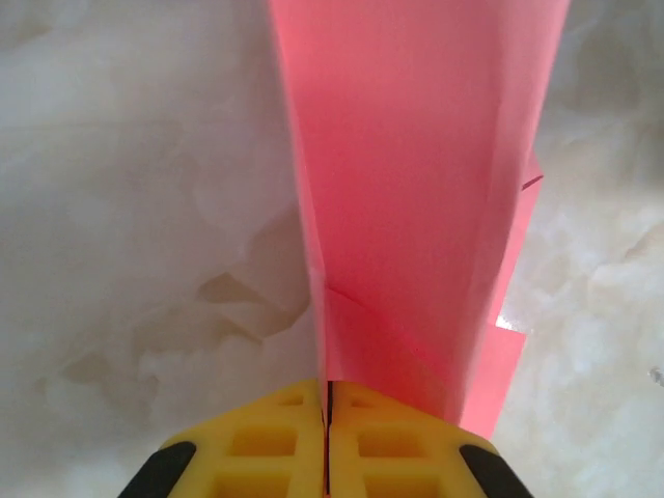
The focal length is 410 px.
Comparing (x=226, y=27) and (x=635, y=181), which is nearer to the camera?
(x=226, y=27)

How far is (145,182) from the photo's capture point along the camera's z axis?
0.095m

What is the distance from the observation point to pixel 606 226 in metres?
0.122

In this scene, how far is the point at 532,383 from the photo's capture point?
0.123m

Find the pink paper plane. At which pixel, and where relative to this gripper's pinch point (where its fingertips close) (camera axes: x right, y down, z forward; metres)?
(415,208), offset (0.023, -0.046, 0.015)

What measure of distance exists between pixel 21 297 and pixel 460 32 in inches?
4.93

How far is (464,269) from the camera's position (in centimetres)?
11.3

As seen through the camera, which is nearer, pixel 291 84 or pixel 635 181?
pixel 291 84

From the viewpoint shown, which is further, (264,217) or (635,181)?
(635,181)

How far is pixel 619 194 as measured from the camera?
4.78 inches

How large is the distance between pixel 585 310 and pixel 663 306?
29 mm

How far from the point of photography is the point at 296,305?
0.105 meters

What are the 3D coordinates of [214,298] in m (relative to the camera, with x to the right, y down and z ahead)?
(-0.027, 0.011, 0.101)

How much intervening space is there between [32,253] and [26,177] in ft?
0.056

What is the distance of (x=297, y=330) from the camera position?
0.349 feet

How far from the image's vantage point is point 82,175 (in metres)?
0.092

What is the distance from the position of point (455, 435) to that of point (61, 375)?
0.089 meters

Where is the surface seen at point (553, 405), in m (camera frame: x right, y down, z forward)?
(0.071, 0.047, 0.126)
